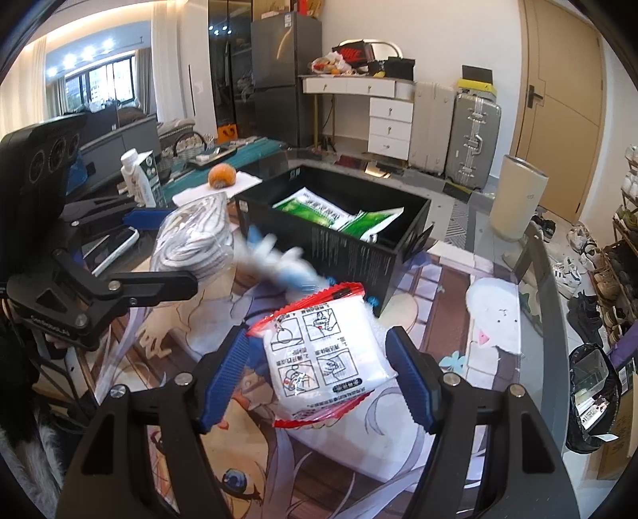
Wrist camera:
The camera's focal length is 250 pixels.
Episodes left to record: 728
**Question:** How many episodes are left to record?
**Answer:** There are 728 episodes left to record.

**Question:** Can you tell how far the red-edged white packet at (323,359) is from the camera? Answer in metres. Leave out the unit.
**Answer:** 0.095

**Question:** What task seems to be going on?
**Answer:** The gripper seems to be picking up a packet, perhaps to put it in the black box.

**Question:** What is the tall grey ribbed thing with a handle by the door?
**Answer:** A suitcase

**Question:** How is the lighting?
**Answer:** Bright indoor lighting

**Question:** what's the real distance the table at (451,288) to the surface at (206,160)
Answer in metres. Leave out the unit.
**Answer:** 0.661

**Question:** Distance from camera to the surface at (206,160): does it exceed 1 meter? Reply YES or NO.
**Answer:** NO

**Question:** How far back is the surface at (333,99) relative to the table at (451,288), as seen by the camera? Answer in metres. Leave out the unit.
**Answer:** 1.840

